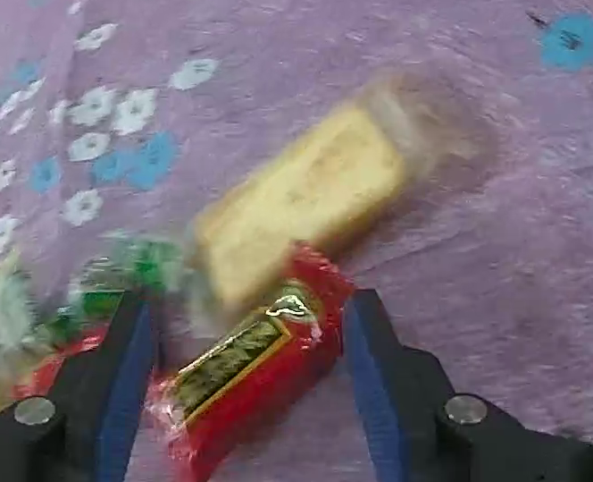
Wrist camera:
Does the surface at column 396, row 320 fall at a range of less than 68mm from the camera? No
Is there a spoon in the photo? No, there isn't a spoon.
Can you tell how far the surface at column 243, row 24 is from the camera? Approximately 221mm
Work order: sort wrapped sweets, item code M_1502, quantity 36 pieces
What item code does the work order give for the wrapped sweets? The item code is M_1502.
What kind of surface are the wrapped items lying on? They are lying on a purple cloth with a white and blue flower pattern.
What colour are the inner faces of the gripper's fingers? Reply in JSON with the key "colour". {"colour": "blue"}
which one closer to camera, the red packet at column 254, row 375 or the surface at column 349, row 13? The red packet at column 254, row 375
